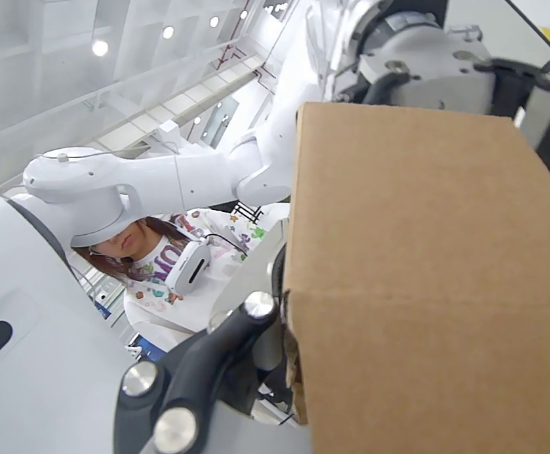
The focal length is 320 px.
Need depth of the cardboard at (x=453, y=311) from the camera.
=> That's 6 cm.
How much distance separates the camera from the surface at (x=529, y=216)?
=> The surface at (x=529, y=216) sits about 8 cm away.
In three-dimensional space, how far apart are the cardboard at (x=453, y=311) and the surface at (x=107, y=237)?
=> Close to 54 cm.
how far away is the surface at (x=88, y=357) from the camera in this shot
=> 36 cm or so.
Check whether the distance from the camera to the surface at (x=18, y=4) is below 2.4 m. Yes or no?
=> No.
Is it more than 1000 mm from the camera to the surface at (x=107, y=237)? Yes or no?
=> No.
